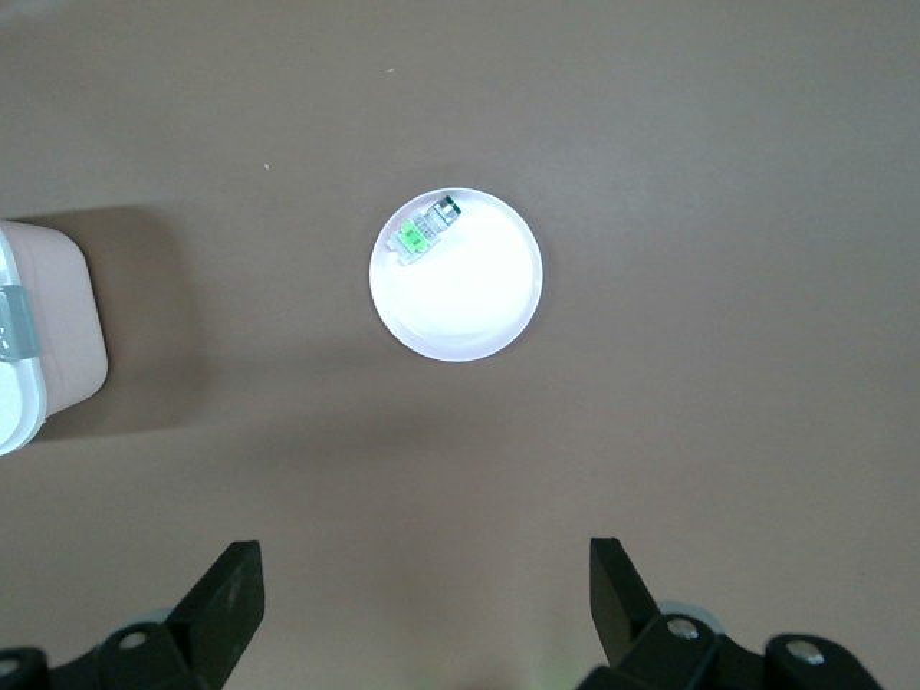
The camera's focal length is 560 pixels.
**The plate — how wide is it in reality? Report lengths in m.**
Around 0.185 metres, I'd say.

